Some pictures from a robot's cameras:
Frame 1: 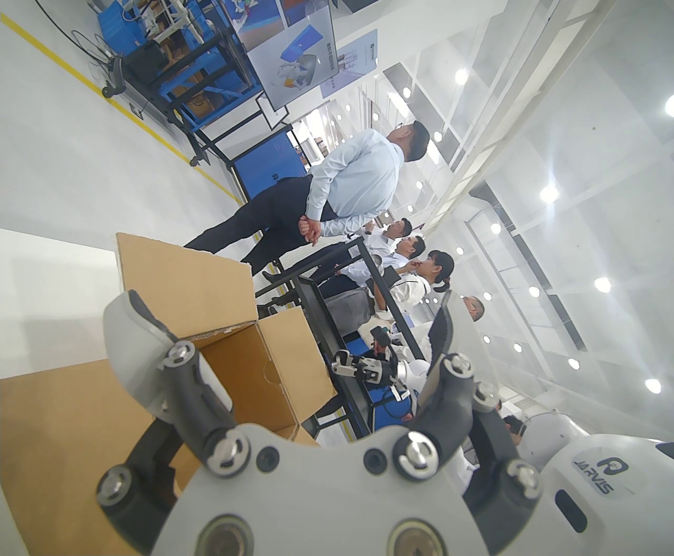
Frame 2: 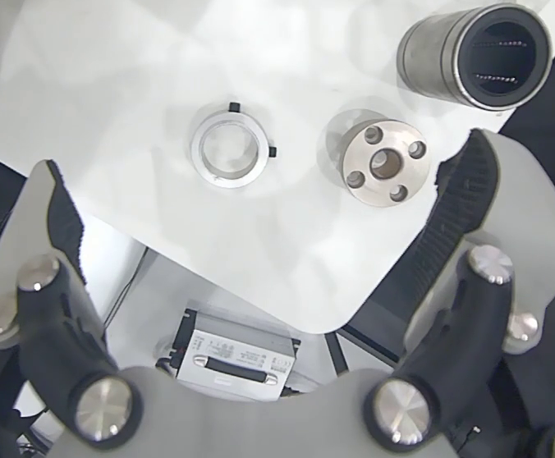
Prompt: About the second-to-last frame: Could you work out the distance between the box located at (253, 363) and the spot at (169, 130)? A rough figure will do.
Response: Roughly 2.8m in a straight line.

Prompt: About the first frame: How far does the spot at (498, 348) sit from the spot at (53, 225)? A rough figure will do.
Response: Approximately 7.6m.

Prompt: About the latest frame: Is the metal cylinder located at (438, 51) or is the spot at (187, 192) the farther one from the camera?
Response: The spot at (187, 192) lies farther out.

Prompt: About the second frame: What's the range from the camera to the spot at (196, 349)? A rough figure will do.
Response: About 0.9m.

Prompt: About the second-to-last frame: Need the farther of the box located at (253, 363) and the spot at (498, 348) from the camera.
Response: That would be the spot at (498, 348).

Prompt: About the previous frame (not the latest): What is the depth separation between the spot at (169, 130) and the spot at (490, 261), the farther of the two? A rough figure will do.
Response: Just about 3.7m.

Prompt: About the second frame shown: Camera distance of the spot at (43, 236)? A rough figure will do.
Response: Roughly 0.1m.

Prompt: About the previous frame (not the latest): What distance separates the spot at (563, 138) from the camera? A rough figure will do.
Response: Its depth is about 3.8m.

